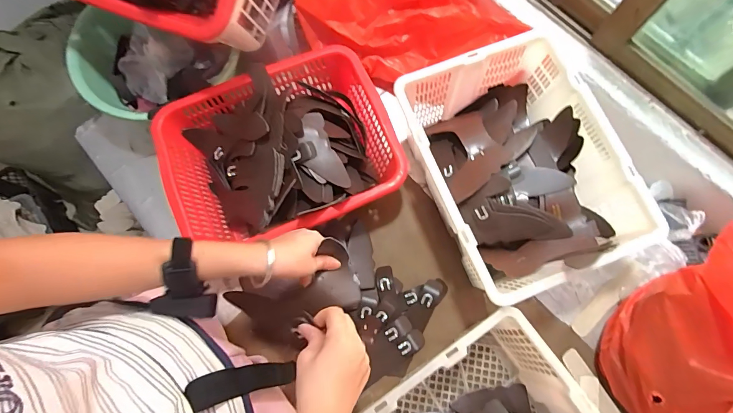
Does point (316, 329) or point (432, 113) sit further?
point (432, 113)

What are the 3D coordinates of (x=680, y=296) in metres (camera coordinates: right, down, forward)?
(0.445, 0.127, 0.504)

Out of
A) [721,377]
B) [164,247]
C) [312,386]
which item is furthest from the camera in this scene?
[721,377]

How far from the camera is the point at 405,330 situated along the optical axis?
25.97 inches

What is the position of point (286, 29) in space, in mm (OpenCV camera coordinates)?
(-153, -342, 721)

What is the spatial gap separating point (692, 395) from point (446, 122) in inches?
22.79

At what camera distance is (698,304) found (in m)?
0.488

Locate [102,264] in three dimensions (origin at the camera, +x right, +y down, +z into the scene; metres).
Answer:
(-0.267, 0.059, 0.386)

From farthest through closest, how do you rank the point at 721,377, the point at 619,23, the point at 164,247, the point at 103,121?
the point at 103,121 → the point at 619,23 → the point at 721,377 → the point at 164,247

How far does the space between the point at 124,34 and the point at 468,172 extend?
0.783 metres

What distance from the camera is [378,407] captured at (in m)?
0.499

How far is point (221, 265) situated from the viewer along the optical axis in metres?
0.442

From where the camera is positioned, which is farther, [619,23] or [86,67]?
[86,67]

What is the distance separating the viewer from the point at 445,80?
2.081ft

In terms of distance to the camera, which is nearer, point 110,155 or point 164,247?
point 164,247

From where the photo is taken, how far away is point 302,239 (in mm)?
500

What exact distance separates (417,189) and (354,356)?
0.408 meters

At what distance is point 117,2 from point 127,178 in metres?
0.343

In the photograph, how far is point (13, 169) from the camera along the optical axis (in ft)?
4.425

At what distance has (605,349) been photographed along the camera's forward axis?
61.4 centimetres

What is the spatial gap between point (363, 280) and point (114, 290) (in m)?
0.390

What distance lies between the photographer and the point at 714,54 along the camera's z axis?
573 mm

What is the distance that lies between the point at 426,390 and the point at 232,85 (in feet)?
2.108
